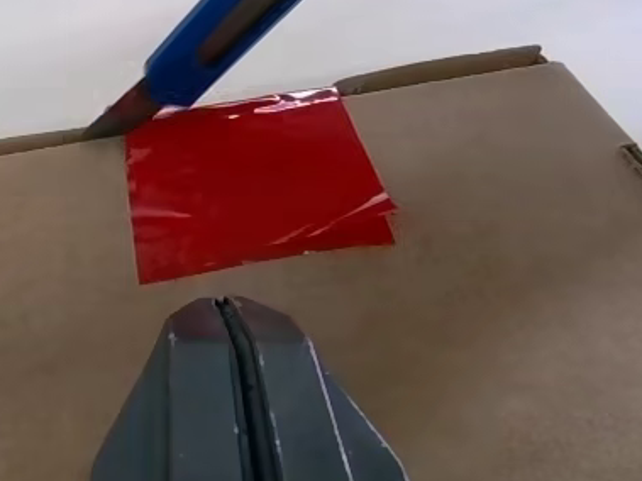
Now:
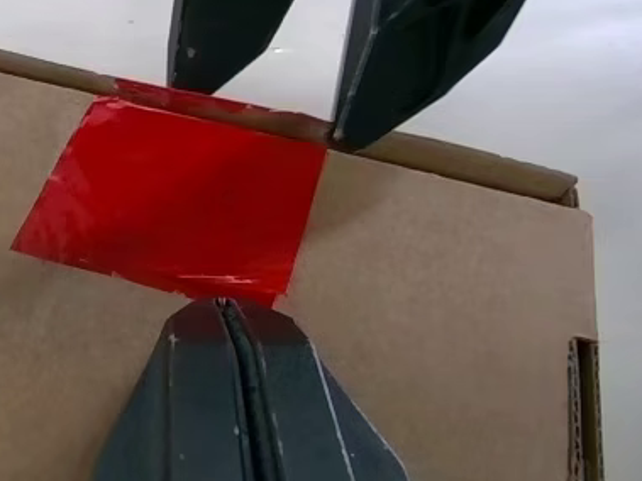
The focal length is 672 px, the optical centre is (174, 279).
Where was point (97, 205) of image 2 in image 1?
moved
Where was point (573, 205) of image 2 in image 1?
on the gripper
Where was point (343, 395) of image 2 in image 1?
on the gripper
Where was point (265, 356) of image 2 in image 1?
on the gripper
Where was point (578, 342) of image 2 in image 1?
on the gripper
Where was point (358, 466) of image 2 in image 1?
on the gripper
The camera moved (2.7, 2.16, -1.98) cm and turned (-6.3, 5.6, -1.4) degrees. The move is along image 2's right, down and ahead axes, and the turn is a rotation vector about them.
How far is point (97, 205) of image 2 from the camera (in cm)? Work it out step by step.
Match in image 1: it moved, so can't triangulate
Depth ≈ 11.7 cm
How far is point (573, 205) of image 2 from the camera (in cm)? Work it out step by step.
Match in image 1: it moves with the camera, so can't triangulate
Depth ≈ 11.9 cm
